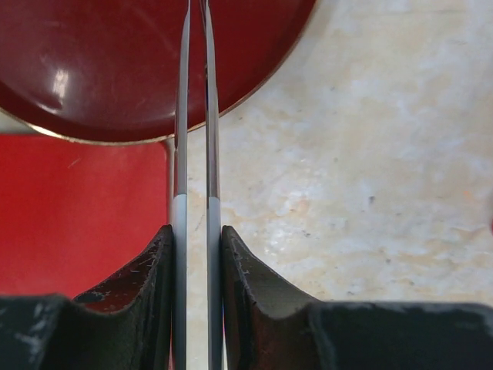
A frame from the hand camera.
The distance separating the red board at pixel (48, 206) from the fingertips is 17.7 centimeters.
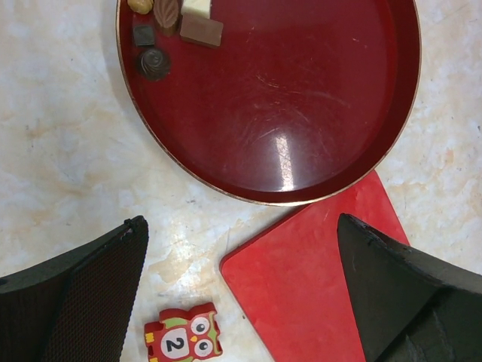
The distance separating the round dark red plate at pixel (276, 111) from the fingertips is 20.3 centimeters.
